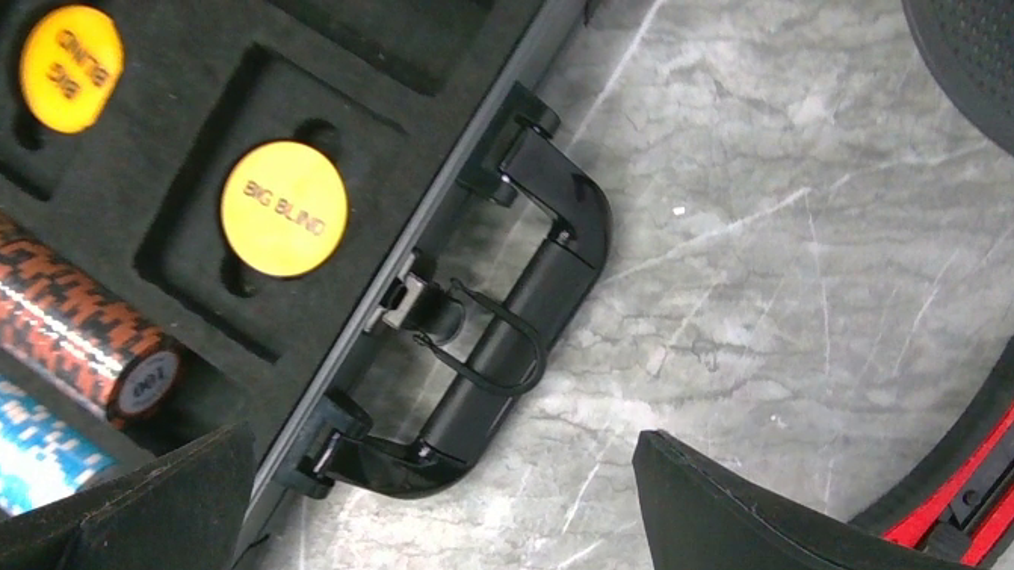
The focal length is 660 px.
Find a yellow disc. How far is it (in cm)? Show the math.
Location: (283, 204)
Edges: (284, 141), (284, 277)
Apparent size = 277 − 141 = 136 px
True size ≈ 4.9 cm
Distance from the camera = focal length × true size ÷ apparent size = 660 × 4.9 ÷ 136 = 23.8 cm
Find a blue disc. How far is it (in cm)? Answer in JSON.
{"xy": [20, 454], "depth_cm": 23.0}
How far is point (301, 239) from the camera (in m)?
0.235
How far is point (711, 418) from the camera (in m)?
0.251
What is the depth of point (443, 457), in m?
0.249
